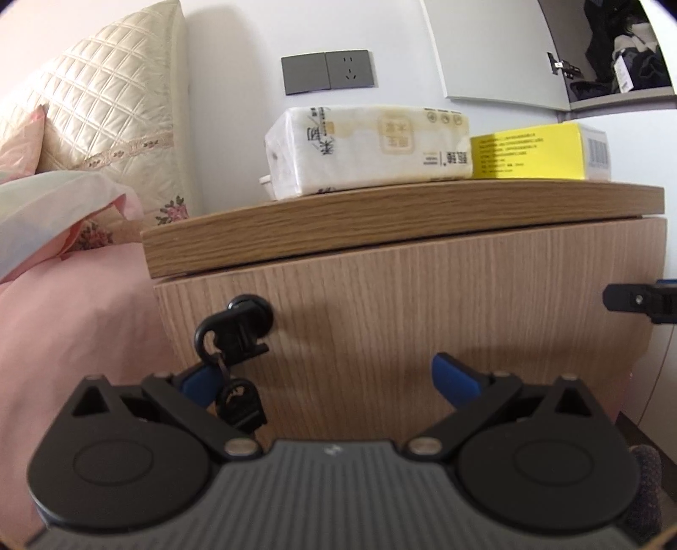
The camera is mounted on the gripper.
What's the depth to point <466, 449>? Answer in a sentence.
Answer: Point <466, 449> lies at roughly 5.5 centimetres from the camera.
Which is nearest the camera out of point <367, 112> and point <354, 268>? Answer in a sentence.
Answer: When point <367, 112> and point <354, 268> are compared by distance to the camera, the closer is point <354, 268>.
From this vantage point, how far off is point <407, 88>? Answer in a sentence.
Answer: From the viewpoint of this photo, point <407, 88> is 50.8 centimetres away.
